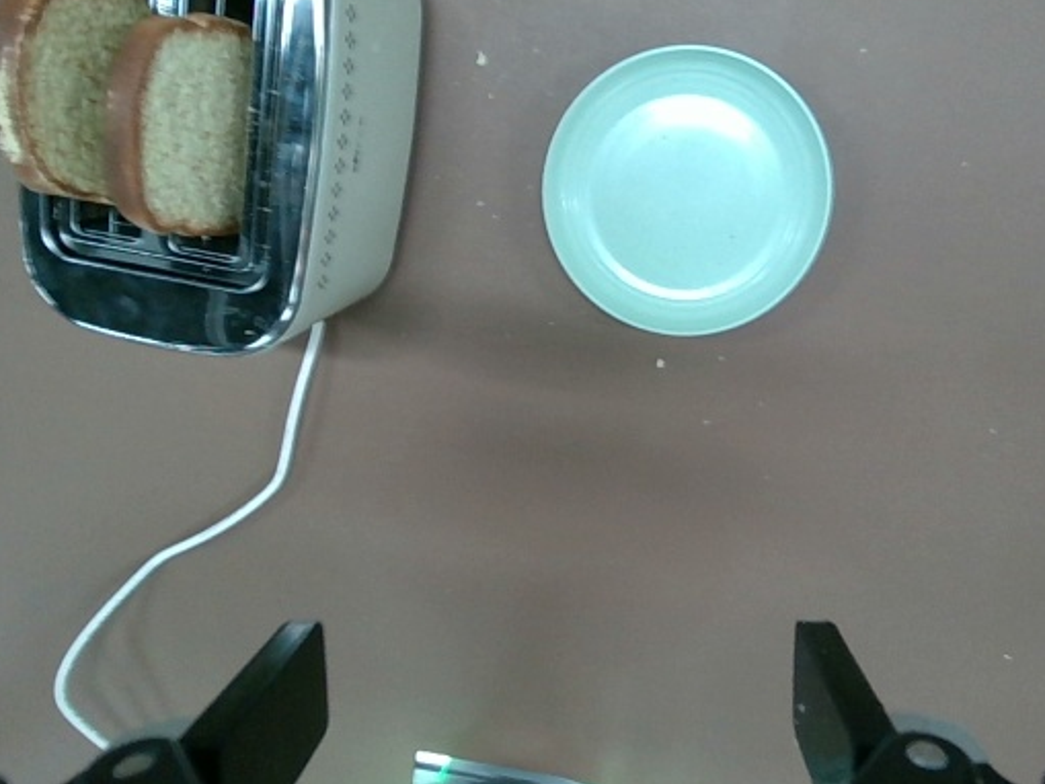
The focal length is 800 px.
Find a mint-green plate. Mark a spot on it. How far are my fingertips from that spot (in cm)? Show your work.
Where the fingertips would meet: at (562, 638), depth ≈ 16.4 cm
Mint-green plate: at (690, 179), depth ≈ 56.3 cm
Forward = object depth - fingertip depth = 56.3 - 16.4 = 39.9 cm
Right of the fingertips ≈ 6.6 cm
Down from the fingertips ≈ -17.4 cm
Distance = sqrt(forward^2 + right^2 + down^2) = sqrt(39.9^2 + 6.6^2 + (-17.4)^2) = 44.0 cm
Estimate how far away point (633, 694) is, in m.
0.673
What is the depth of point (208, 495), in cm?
64.4
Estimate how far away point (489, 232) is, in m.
0.585
